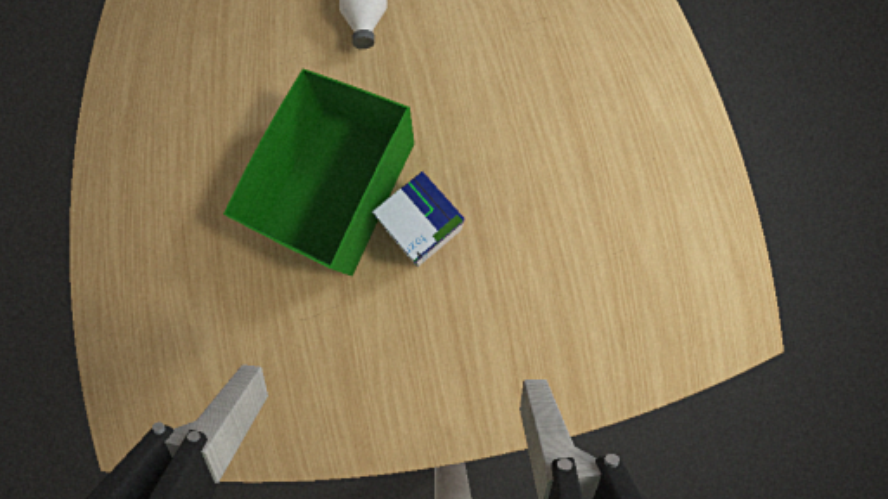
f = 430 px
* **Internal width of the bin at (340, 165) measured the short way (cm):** 13.1 cm
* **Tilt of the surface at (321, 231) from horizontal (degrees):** 0 deg
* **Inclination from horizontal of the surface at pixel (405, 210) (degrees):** 0 deg
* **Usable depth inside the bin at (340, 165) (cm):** 10.5 cm
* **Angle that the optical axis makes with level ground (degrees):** 83 deg
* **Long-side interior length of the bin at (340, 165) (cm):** 18.0 cm
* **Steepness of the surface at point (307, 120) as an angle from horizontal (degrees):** 89 deg
